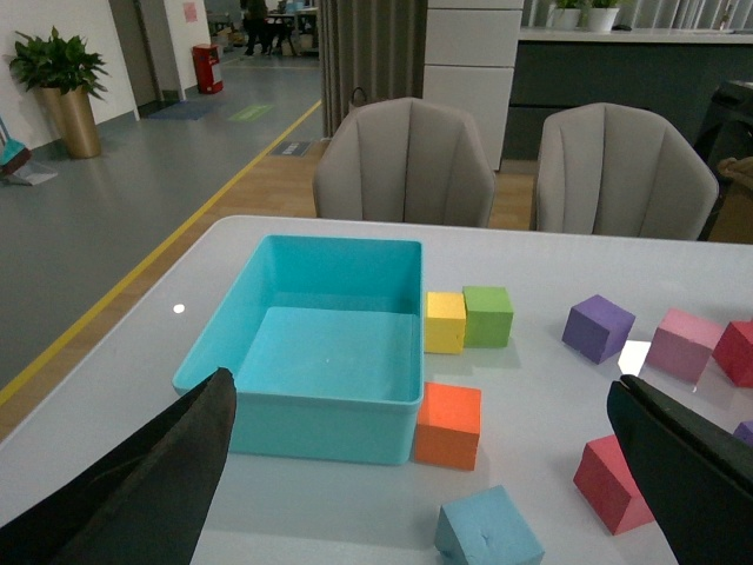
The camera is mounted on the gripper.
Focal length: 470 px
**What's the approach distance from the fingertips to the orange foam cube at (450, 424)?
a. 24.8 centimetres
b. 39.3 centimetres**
a

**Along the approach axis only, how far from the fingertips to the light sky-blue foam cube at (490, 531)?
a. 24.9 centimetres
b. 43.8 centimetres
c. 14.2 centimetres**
c

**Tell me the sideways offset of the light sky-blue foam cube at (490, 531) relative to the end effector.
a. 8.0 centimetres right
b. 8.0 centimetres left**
a

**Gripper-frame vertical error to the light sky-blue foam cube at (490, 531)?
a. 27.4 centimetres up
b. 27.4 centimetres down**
b

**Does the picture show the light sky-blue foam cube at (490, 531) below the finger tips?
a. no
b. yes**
b

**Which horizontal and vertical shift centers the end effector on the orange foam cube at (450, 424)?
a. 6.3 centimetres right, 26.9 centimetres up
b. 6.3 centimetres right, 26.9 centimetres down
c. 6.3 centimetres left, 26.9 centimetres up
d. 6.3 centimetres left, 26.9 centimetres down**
b

